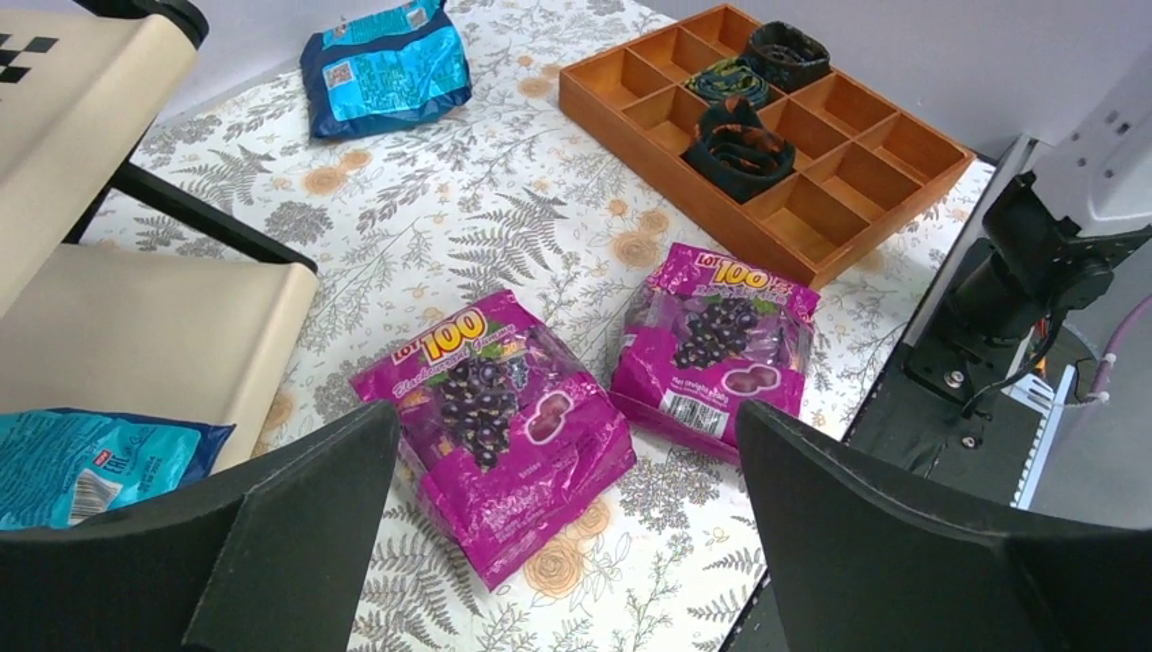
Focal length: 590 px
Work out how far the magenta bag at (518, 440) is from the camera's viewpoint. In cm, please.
Estimated at 37.3 centimeters.
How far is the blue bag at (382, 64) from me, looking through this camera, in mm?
611 millimeters or so.
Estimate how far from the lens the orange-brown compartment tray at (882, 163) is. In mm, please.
570 millimeters or so.
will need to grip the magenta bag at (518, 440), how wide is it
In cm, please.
Roughly 13.2 centimeters.
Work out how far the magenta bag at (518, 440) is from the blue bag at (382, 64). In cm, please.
Close to 45.6 centimeters.
